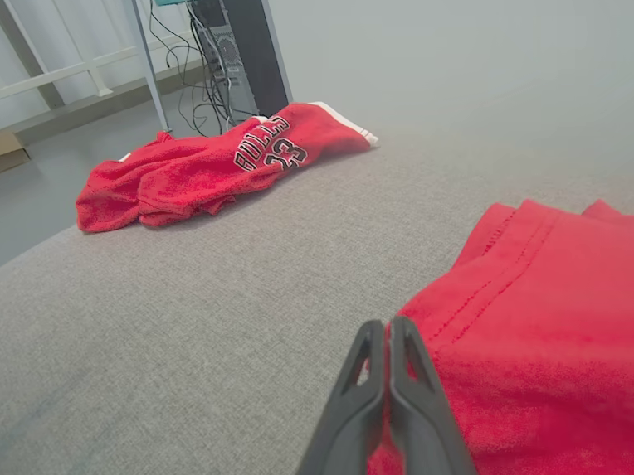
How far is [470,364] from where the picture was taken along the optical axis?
10.2 cm

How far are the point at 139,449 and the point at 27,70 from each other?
218.0 cm

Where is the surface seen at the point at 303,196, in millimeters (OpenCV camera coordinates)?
(-10, -31, 338)

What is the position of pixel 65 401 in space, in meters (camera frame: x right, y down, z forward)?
(-0.132, 0.087, 0.224)

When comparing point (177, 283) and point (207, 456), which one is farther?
point (177, 283)

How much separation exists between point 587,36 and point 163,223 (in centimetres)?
58.0

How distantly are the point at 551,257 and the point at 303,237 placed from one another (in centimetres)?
17.5

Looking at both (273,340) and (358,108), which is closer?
(273,340)

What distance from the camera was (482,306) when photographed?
0.121m

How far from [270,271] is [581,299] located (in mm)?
183

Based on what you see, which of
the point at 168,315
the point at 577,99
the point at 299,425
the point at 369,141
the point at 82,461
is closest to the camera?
the point at 299,425

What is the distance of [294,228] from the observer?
297 mm

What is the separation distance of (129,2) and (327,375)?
1650 mm

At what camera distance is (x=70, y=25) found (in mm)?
1954

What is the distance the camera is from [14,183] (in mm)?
1623

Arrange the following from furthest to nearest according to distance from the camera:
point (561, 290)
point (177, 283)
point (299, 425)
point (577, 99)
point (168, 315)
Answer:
point (577, 99) > point (177, 283) > point (168, 315) > point (299, 425) > point (561, 290)

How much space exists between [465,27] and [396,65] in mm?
161

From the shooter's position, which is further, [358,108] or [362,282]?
[358,108]

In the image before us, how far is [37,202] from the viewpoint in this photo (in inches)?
61.34

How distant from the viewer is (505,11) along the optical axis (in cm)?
60.5

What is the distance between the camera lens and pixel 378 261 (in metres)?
0.240

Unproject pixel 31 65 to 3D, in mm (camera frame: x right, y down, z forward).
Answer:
(-1149, -688, 1920)

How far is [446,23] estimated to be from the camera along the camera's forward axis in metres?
0.688
